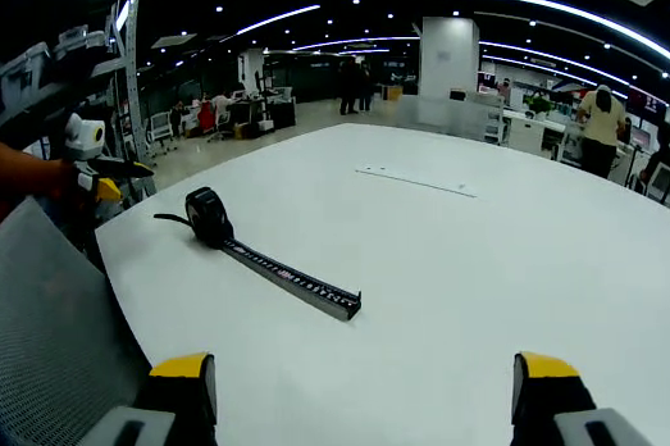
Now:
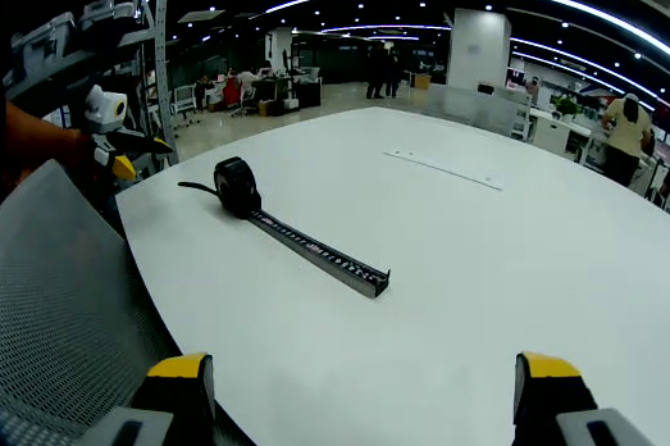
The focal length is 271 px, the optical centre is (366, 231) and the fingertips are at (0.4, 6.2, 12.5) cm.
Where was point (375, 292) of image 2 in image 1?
[348, 315]
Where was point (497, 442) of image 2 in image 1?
[493, 443]
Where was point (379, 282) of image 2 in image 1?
[351, 305]
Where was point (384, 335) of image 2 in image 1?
[360, 357]
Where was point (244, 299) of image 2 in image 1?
[220, 330]
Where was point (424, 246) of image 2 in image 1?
[398, 263]
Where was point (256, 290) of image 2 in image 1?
[232, 320]
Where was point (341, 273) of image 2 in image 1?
[313, 298]
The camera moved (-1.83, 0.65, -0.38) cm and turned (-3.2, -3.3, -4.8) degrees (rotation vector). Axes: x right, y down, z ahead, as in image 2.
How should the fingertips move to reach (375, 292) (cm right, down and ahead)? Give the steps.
Match in image 1: (348, 315)
Lens distortion: too large to triangulate
Estimated depth ≈ 28.1 cm
Right of the camera = (x - centre x) * depth / focal length = (375 - 366) * 28.1 / 271 = 0.9 cm
Down from the camera = (y - centre y) * depth / focal length = (292 - 231) * 28.1 / 271 = 6.3 cm
From the fingertips = (right, down, depth) - fingertips = (0.9, 6.3, 28.1) - (0.4, 6.2, 12.5) = (0.5, 0.1, 15.6) cm
Between the fingers? no
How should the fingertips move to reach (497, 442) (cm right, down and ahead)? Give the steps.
Match in image 1: (493, 443)
Lens distortion: too large to triangulate
Estimated depth ≈ 15.1 cm
Right of the camera ≈ 10.7 cm
Down from the camera ≈ 17.2 cm
From the fingertips = (right, down, depth) - fingertips = (10.7, 17.2, 15.1) - (0.4, 6.2, 12.5) = (10.3, 11.0, 2.6) cm
Between the fingers? no
